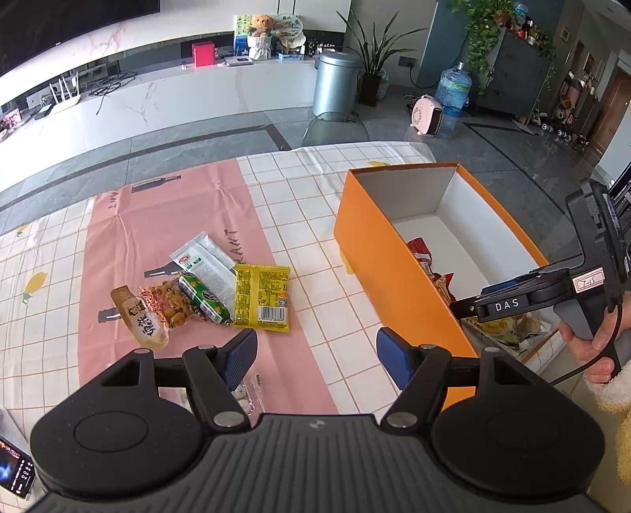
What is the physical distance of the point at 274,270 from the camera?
0.372 metres

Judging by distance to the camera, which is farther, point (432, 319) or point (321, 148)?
point (321, 148)

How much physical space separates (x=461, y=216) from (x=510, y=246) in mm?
108

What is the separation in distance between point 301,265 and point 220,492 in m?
0.368

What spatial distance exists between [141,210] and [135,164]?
102.3 centimetres

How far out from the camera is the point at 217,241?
1.347 ft

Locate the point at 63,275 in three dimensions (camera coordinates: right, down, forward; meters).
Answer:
(-0.394, 0.019, 0.332)

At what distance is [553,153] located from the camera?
2.273 m

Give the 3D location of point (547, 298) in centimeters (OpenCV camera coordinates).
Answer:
(17.4, 2.7, 17.1)

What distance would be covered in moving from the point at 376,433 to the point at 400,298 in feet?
0.884

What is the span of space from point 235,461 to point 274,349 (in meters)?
0.286

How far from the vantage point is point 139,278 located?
0.352 metres

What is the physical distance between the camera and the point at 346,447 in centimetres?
5.1

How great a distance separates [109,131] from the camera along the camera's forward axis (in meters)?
1.212

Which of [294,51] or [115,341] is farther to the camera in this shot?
[294,51]

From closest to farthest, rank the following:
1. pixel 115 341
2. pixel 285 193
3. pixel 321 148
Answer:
pixel 115 341, pixel 285 193, pixel 321 148

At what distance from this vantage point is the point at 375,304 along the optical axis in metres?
0.370

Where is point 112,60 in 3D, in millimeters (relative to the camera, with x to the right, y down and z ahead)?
(-1206, -1198, 1104)

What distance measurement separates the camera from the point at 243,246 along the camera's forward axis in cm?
41.1

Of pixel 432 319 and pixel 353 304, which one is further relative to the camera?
pixel 353 304

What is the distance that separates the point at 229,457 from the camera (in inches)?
1.83

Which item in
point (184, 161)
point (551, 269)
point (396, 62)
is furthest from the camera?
point (396, 62)

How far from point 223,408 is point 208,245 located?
0.359 meters
